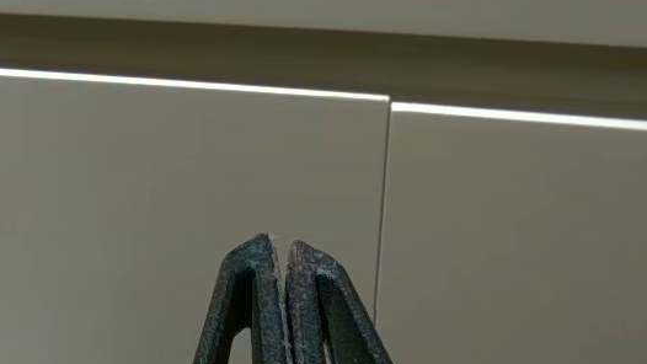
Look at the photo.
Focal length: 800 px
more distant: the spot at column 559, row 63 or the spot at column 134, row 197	the spot at column 134, row 197
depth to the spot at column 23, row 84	32.4 centimeters
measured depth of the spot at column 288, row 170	32.5 centimeters
